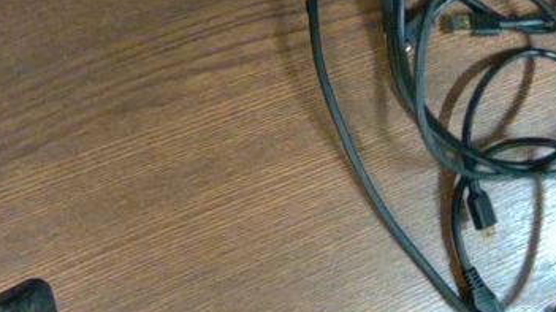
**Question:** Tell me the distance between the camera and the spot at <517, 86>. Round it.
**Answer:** About 32 cm from the camera.

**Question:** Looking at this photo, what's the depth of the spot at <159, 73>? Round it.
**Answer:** Depth: 29 cm.

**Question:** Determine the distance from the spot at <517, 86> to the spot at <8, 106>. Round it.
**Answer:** Looks like 30 cm.

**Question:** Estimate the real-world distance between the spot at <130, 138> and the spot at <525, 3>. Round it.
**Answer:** About 27 cm, straight-line.

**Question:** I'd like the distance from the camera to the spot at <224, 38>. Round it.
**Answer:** Looks like 29 cm.

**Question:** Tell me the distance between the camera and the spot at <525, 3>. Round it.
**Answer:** 33 cm from the camera.

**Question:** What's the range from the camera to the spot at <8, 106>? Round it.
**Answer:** Roughly 27 cm from the viewpoint.

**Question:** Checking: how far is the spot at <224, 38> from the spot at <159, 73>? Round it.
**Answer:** Straight line: 4 cm.

